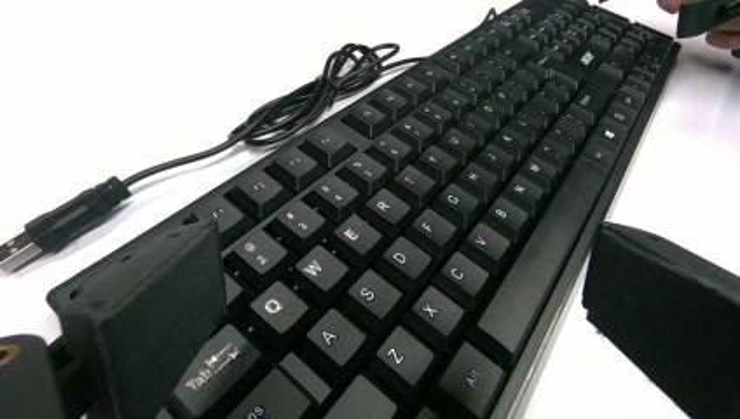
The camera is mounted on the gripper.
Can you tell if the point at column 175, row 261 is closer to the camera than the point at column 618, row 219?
yes
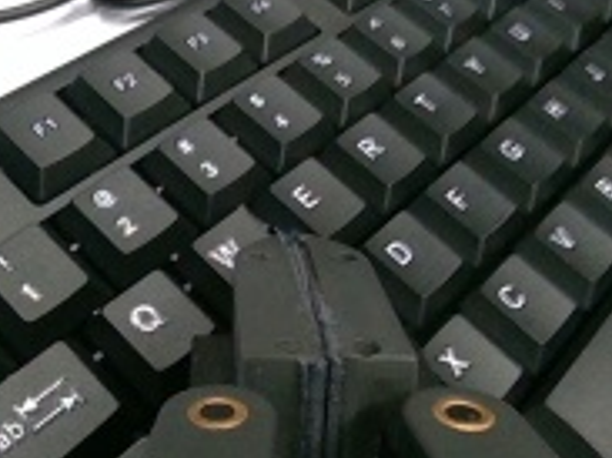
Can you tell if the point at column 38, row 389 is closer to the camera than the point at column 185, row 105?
yes
